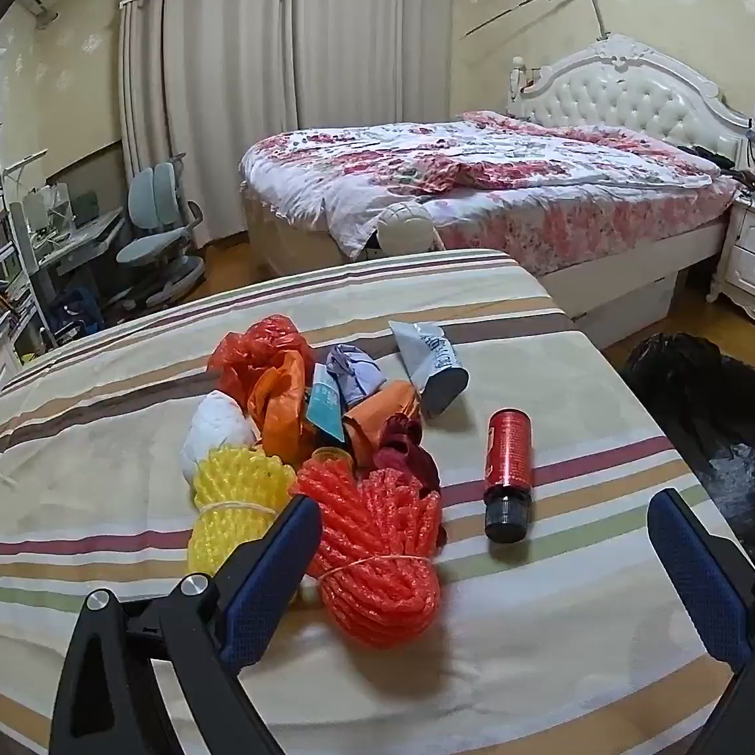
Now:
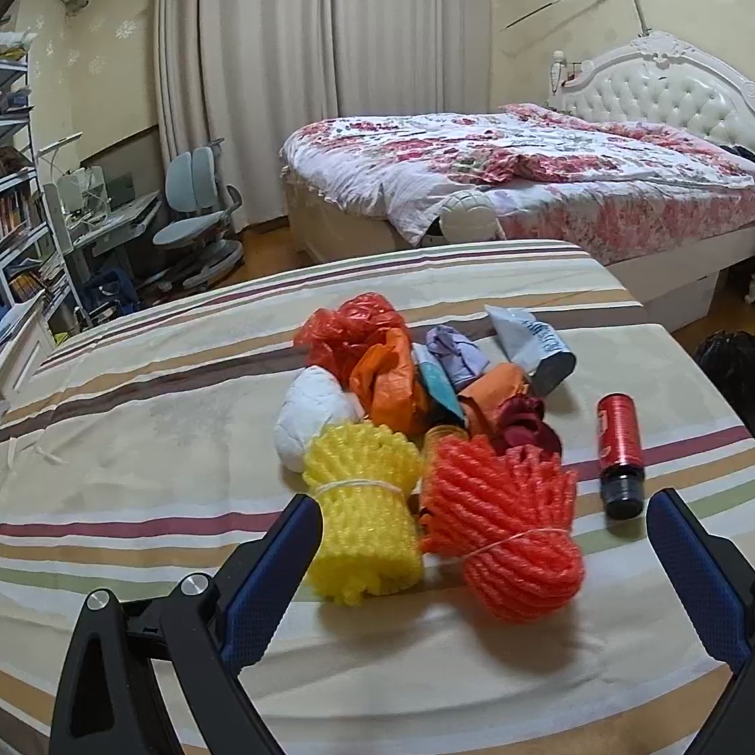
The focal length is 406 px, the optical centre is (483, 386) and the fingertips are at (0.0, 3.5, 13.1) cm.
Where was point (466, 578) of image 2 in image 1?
[324, 600]
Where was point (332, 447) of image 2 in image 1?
[212, 471]
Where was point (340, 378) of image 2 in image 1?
[243, 401]
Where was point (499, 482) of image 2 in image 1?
[345, 508]
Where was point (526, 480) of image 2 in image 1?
[382, 505]
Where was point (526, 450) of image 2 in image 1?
[386, 474]
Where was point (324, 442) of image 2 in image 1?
[206, 466]
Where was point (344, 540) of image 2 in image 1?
[214, 557]
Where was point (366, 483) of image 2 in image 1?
[238, 505]
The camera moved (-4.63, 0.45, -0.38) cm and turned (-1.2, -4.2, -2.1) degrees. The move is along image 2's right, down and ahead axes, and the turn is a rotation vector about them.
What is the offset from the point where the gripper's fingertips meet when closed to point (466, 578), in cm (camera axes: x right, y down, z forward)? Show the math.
In image 1: (324, 600)
Lens distortion: too large to triangulate
Depth ≈ 13.6 cm
Right of the camera ≈ -0.6 cm
Down from the camera ≈ 7.0 cm
From the fingertips = (right, down, depth) − fingertips = (-0.6, 7.0, 13.6) − (0.0, 3.5, 13.1) = (-0.6, 3.5, 0.5) cm
Between the fingers? no
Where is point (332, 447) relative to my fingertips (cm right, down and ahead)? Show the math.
In image 1: (212, 471)
Lens distortion: too large to triangulate
Depth ≈ 15.9 cm
Right of the camera ≈ -6.2 cm
Down from the camera ≈ 2.5 cm
From the fingertips = (right, down, depth) − fingertips = (-6.2, 2.5, 15.9) − (0.0, 3.5, 13.1) = (-6.2, -1.0, 2.8) cm
Between the fingers? no
